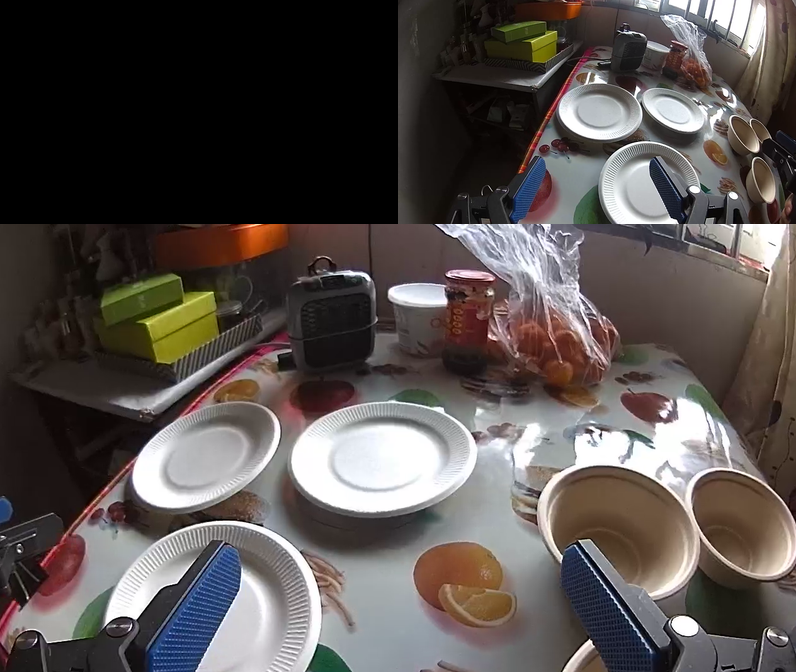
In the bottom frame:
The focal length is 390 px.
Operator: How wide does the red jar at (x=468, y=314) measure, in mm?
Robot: 57mm
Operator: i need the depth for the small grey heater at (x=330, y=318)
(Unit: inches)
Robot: 18.9in
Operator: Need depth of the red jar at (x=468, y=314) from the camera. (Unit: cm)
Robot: 47.7cm
